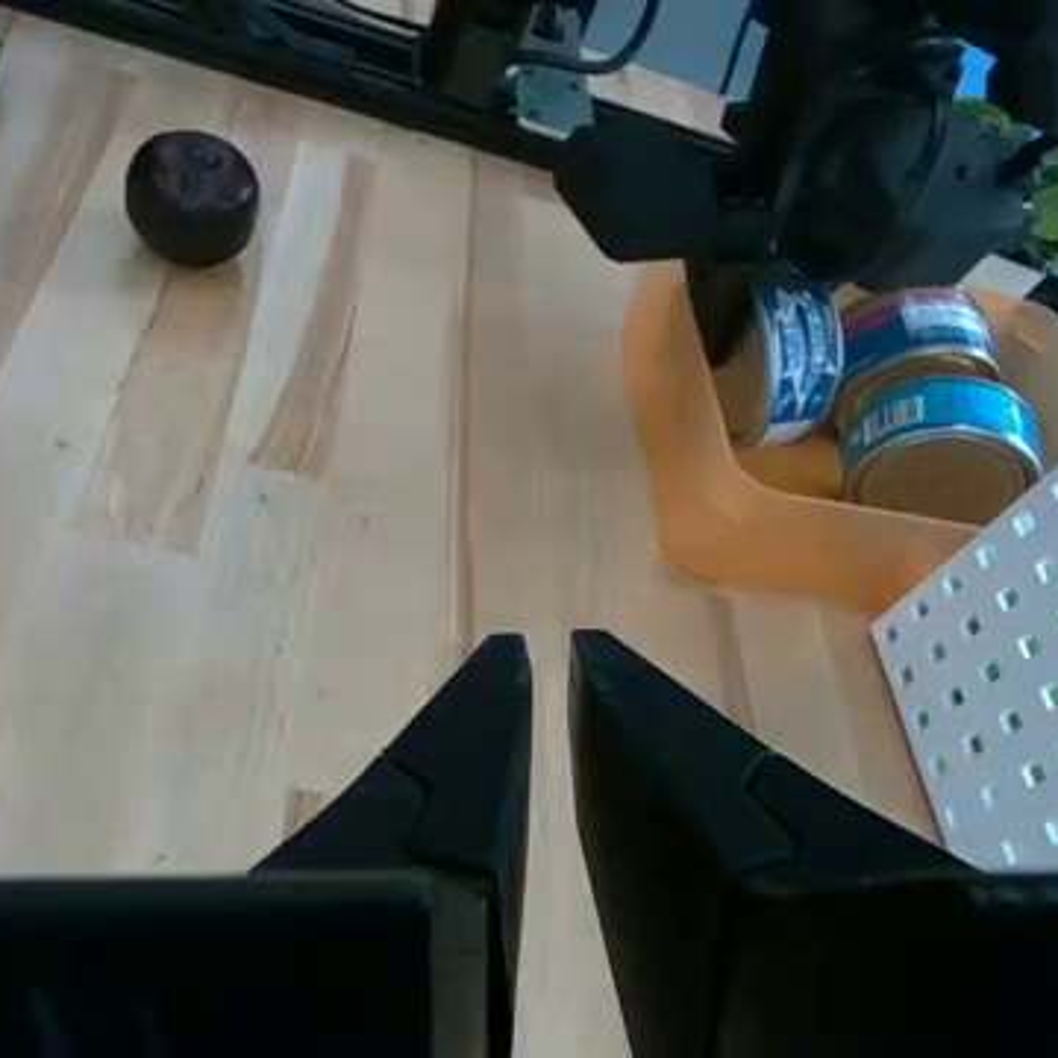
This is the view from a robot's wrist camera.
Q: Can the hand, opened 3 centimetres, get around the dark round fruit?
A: no
